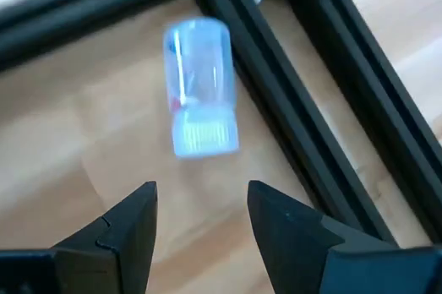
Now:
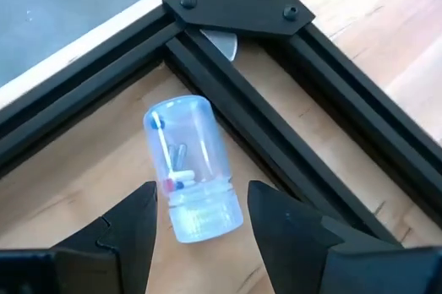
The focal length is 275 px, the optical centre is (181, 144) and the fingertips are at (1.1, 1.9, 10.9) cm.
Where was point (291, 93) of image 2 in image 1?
[307, 52]
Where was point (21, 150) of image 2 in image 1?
[37, 47]
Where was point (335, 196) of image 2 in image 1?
[329, 154]
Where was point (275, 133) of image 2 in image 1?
[285, 80]
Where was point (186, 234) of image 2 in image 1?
[184, 148]
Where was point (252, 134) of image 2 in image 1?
[263, 77]
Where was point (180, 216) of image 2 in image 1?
[181, 130]
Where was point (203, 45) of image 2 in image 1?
out of view
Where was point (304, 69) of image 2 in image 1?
[322, 29]
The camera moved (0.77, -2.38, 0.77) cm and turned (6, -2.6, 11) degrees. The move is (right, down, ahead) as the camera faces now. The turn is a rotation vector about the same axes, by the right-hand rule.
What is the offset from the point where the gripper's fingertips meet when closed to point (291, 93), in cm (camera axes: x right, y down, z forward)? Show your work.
Match in image 1: (307, 52)
Lens distortion: small
Corrected for the turn = (307, 52) rotated by (-6, 2.6, -11) degrees = (301, 58)
Shift in y = 58 − 93 = -35 px
Pixels from centre = 58 − 144 = -86 px
Depth = (focal length × move down − pixels from centre × move ahead) / shift = (275 × (-2.38) − (-86) × 0.77) / (-35) = (-654.5 − (-66.22)) / (-35) = -588.28 / (-35) = 16.8 cm
Right of the camera = (x − centre x) × depth / focal length = (291 − 181) × 16.8 / 275 = 6.7 cm
Down from the camera = (y − centre y) × depth / focal length = (93 − 144) × 16.8 / 275 = -3.1 cm
From the fingertips = (right, down, depth) − fingertips = (6.7, -3.1, 16.8) − (1.1, 1.9, 10.9) = (5.6, -5.0, 5.9) cm
Between the fingers? no
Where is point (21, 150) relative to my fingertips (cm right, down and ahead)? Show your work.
Match in image 1: (37, 47)
Lens distortion: small
Corrected for the turn = (37, 47) rotated by (-6, 2.6, -11) degrees = (44, 106)
Shift in y = 106 − 150 = -44 px
Pixels from centre = 106 − 144 = -38 px
Depth = (focal length × move down − pixels from centre × move ahead) / shift = (275 × (-2.38) − (-38) × 0.77) / (-44) = (-654.5 − (-29.26)) / (-44) = -625.24 / (-44) = 14.2 cm
Right of the camera = (x − centre x) × depth / focal length = (21 − 181) × 14.2 / 275 = -8.3 cm
Down from the camera = (y − centre y) × depth / focal length = (150 − 144) × 14.2 / 275 = 0.3 cm
From the fingertips = (right, down, depth) − fingertips = (-8.3, 0.3, 14.2) − (1.1, 1.9, 10.9) = (-9.4, -1.6, 3.3) cm
Between the fingers? no
